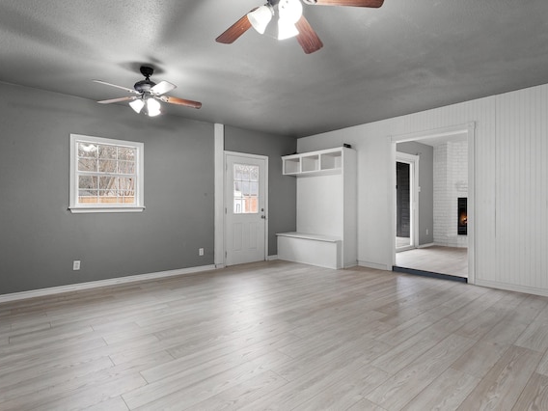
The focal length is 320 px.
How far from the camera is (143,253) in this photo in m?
4.97

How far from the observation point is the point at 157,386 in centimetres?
206

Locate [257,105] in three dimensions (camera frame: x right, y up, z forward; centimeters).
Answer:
(-25, 149, 477)

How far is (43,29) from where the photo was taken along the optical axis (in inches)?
106

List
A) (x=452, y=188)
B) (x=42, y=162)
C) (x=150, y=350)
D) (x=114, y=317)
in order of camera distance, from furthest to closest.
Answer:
(x=452, y=188)
(x=42, y=162)
(x=114, y=317)
(x=150, y=350)

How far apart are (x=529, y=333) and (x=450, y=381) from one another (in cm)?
134

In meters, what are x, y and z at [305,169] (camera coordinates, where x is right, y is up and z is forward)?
(0.65, 0.75, 6.58)

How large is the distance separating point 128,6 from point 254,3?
937 millimetres

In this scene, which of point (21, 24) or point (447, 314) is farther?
point (447, 314)

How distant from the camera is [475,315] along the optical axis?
329 centimetres

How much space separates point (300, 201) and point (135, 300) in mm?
4042

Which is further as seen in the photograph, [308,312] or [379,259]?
[379,259]

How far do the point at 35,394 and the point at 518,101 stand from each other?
5.65 m

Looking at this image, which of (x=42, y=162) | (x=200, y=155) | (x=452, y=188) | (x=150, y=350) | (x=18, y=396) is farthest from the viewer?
(x=452, y=188)

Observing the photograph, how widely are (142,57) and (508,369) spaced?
408 cm

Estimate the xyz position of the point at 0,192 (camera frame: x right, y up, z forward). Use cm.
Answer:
(-328, 16, 388)

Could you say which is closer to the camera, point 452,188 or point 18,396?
point 18,396

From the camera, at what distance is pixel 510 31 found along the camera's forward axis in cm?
266

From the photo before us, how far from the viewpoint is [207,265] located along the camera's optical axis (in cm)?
569

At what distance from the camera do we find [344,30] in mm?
2686

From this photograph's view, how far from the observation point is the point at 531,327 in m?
2.93

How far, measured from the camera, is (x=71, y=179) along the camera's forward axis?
4344 millimetres

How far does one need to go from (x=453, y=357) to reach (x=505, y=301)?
1.89 meters
